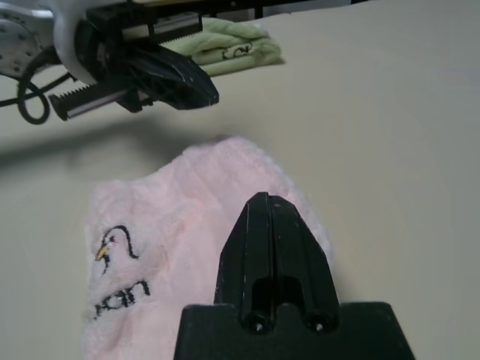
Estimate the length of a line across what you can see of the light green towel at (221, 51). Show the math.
True size ≈ 8.5 cm
Edges: (215, 18), (226, 73)
Size in the image = sqrt((226 - 215)^2 + (73 - 18)^2) = 56 px
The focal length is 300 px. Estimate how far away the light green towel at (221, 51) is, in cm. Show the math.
Distance from the camera = focal length * true size / size in the image = 300 * 8.5 / 56 = 45.5 cm
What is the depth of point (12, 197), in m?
0.235
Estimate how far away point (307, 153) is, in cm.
26.8
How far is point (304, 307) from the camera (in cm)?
6.8
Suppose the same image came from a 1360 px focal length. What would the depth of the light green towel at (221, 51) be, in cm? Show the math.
Distance from the camera = focal length * true size / size in the image = 1360 * 8.5 / 56 = 206.4 cm
